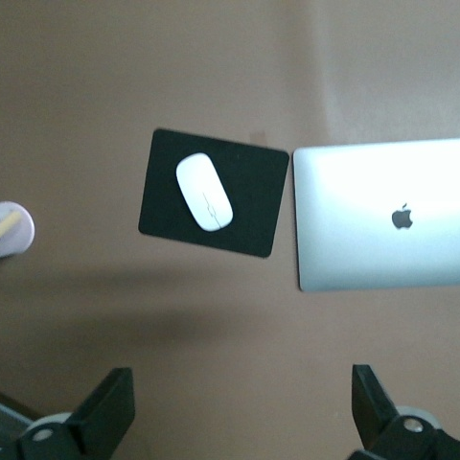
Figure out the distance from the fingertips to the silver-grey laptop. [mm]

433

